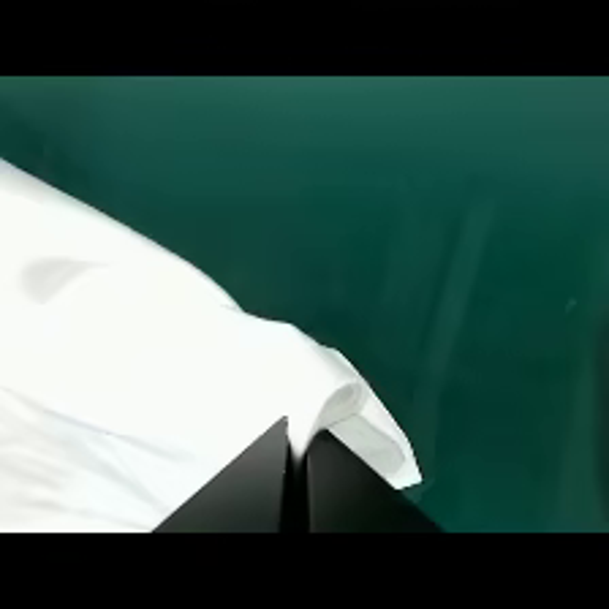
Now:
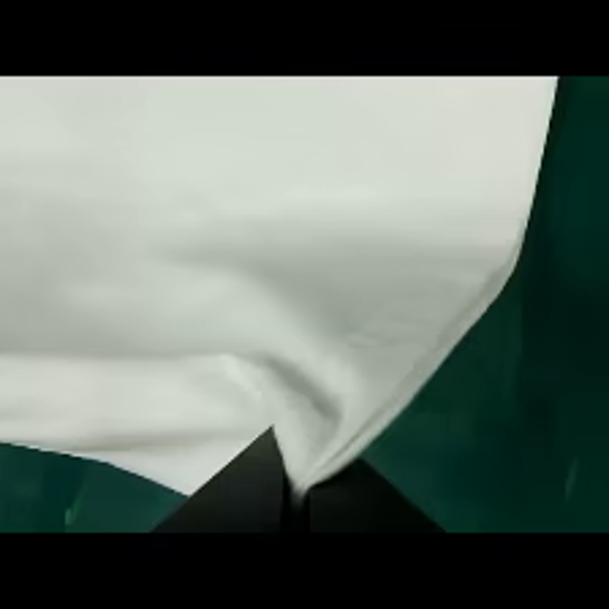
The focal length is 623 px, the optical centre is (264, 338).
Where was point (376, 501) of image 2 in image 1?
on the gripper
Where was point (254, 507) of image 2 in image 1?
on the gripper
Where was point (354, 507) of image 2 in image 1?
on the gripper
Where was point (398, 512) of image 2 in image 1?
on the gripper
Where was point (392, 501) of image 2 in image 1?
on the gripper
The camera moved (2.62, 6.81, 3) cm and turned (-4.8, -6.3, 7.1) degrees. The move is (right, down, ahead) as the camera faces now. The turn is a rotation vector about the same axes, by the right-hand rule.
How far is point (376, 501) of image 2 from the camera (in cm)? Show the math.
Same point in image 1: it moves with the camera, so can't triangulate
Depth by eye: about 11.6 cm
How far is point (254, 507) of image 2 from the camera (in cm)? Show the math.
Same point in image 1: it moves with the camera, so can't triangulate
Depth by eye: about 11.4 cm
